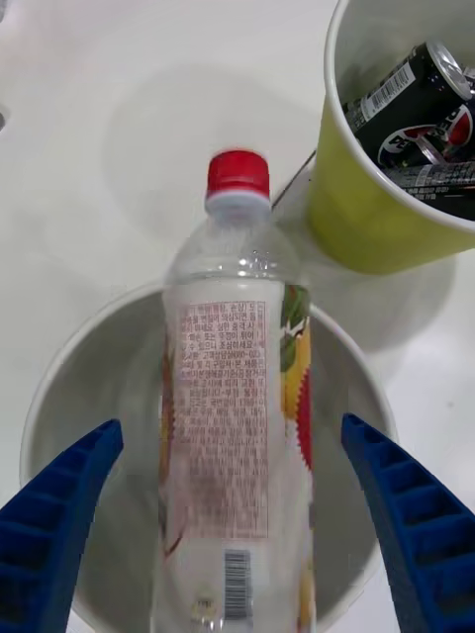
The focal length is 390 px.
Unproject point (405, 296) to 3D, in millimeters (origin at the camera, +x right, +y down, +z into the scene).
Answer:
(191, -25, 438)

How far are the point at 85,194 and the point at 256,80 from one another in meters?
0.242

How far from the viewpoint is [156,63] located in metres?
0.460

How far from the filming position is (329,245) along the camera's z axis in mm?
412

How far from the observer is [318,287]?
17.45 inches

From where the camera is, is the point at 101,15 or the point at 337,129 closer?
the point at 337,129

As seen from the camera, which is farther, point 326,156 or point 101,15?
point 101,15

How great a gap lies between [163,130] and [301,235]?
20.2cm

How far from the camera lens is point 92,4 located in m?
0.467

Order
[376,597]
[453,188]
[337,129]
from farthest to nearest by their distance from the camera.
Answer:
[376,597], [453,188], [337,129]

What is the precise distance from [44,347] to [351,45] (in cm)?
40.5

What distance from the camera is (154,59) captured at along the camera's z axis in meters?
0.460

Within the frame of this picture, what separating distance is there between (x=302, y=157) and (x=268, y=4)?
0.202 meters

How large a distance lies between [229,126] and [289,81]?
91 millimetres

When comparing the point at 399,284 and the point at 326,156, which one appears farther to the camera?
the point at 399,284

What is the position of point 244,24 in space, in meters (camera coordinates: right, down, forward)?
(0.011, -0.357, 0.467)

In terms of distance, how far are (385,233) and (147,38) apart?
0.394 metres

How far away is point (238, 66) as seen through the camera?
1.513 ft

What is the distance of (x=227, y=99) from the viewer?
0.456m

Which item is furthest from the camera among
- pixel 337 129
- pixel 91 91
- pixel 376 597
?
pixel 91 91

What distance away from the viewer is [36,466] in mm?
199

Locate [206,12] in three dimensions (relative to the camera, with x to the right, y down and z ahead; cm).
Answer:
(-3.6, -37.4, 47.0)

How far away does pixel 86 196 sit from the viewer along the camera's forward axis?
0.443 meters
